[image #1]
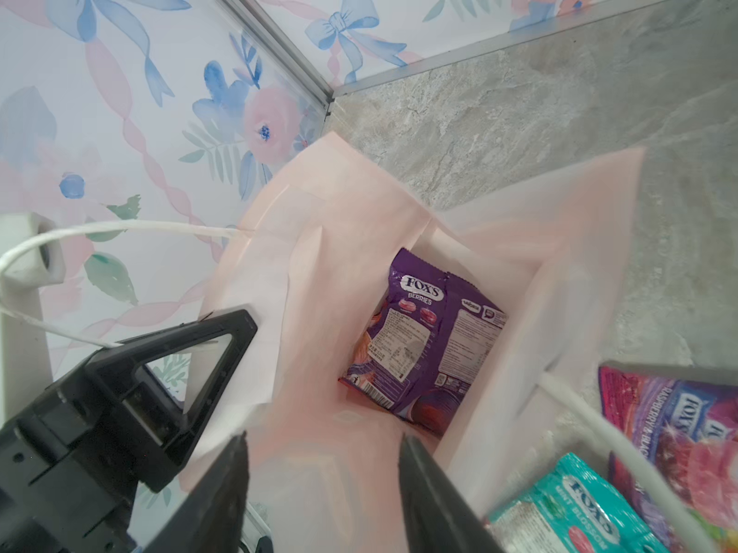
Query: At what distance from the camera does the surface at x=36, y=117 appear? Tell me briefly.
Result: Maybe 318 mm.
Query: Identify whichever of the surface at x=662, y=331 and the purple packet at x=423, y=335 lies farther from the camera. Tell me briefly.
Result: The surface at x=662, y=331, by depth.
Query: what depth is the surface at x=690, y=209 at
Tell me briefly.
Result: It's roughly 309 mm from the lens.
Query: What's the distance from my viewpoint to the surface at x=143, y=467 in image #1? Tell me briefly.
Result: Approximately 129 mm.
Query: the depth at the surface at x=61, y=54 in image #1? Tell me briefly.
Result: I'd estimate 332 mm.
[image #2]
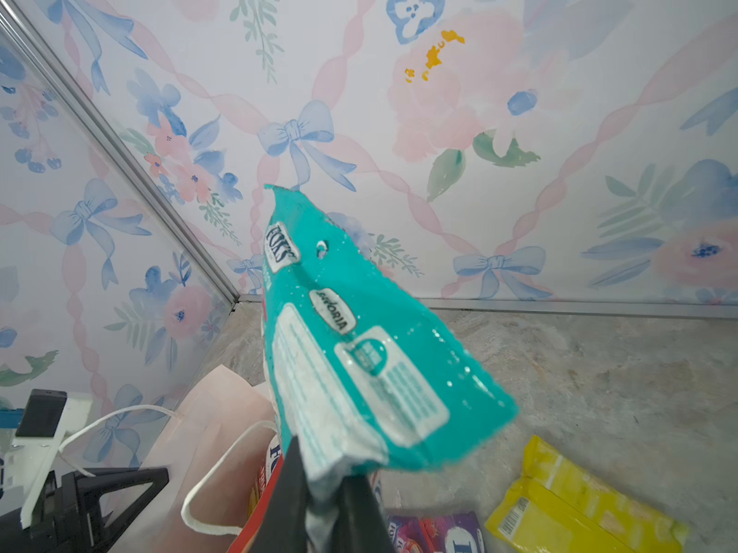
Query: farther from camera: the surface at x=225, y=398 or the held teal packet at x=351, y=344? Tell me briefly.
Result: That's the surface at x=225, y=398.
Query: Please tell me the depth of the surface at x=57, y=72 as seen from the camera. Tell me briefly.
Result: It's roughly 484 mm from the lens.
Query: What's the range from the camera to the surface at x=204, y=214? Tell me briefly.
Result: It's 682 mm away.
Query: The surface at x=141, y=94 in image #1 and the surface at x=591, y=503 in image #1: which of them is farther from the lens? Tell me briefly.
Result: The surface at x=141, y=94 in image #1 sits farther back.
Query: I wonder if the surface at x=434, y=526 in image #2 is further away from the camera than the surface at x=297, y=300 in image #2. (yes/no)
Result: yes
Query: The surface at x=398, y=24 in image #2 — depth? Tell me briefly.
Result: 383 mm from the camera.
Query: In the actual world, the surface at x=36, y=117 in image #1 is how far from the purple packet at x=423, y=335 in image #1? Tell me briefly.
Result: Around 498 mm, point to point.
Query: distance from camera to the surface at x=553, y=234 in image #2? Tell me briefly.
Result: About 533 mm.
